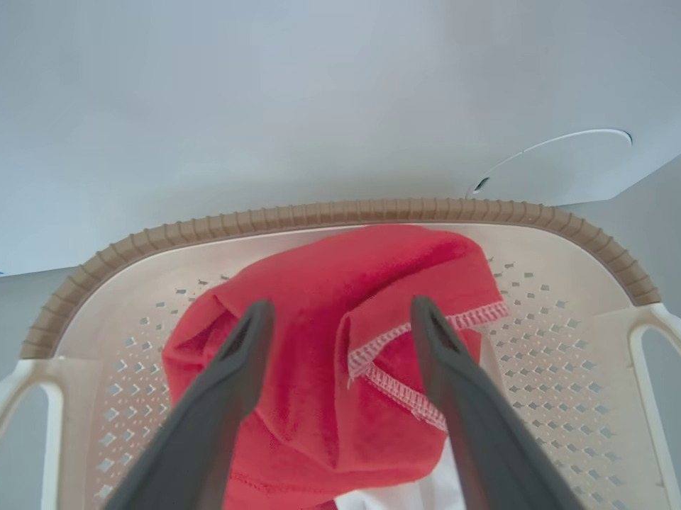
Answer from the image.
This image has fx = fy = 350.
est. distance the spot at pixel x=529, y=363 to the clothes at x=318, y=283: 0.159 m
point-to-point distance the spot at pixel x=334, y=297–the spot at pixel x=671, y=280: 0.423 m
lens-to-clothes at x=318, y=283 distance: 0.149 m
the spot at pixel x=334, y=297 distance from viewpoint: 0.150 m
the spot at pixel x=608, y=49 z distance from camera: 0.148 m
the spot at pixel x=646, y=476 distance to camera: 0.142 m
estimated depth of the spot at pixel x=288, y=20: 0.147 m
